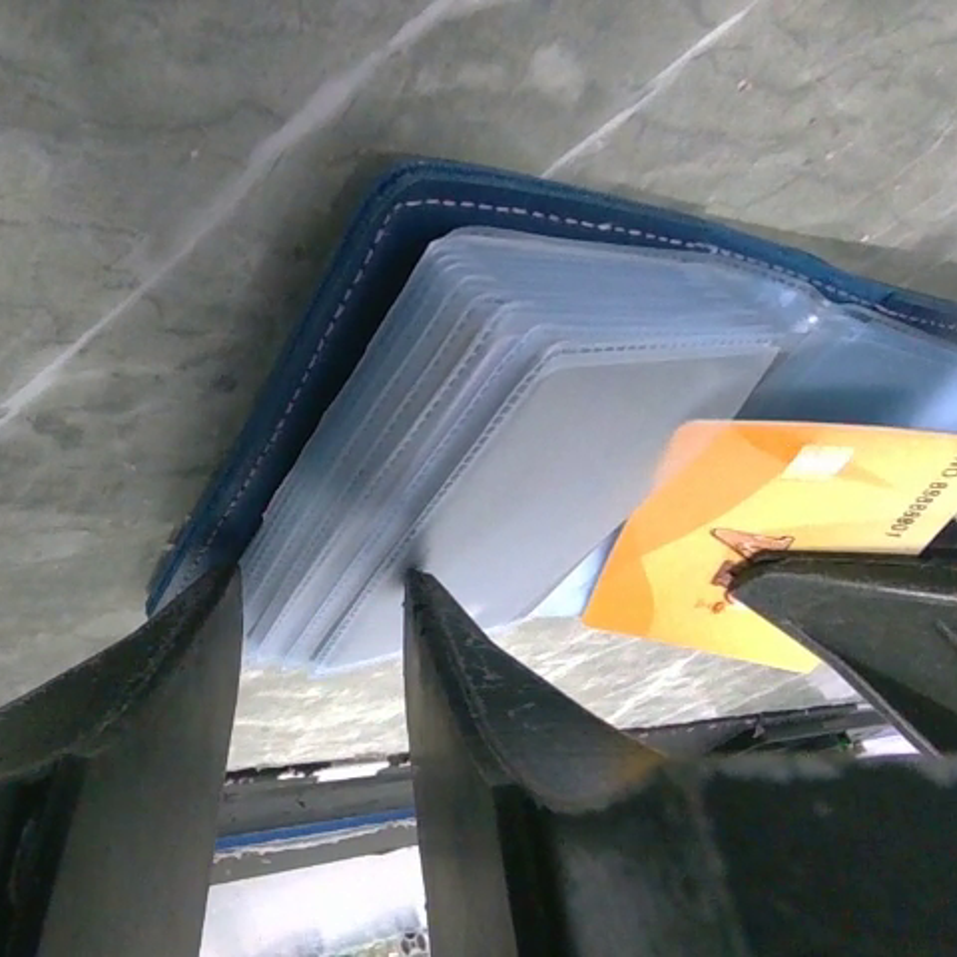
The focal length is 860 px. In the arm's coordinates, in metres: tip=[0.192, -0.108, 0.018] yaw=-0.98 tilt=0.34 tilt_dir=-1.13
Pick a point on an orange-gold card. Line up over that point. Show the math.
Orange-gold card: at (766, 487)
Where the gripper would land: (321, 584)
Offset right in the image ≈ 0.081 m
Offset up in the image ≈ 0.006 m
Image right, in the arm's axes = (cos(yaw), sin(yaw)) = (cos(-0.98), sin(-0.98)) = (0.557, -0.830)
Image up, in the arm's axes = (-sin(yaw), cos(yaw)) = (0.830, 0.557)
Move = offset right * image right + offset up * image up = 0.081 * (0.557, -0.830) + 0.006 * (0.830, 0.557) = (0.050, -0.064) m
Target = tip + move = (0.192, -0.108) + (0.050, -0.064) = (0.242, -0.172) m
Length of the move = sqrt(0.050^2 + (-0.064)^2) = 0.081 m
Lined up to begin with (within 0.02 m)? 0.081 >= 0.02, so no
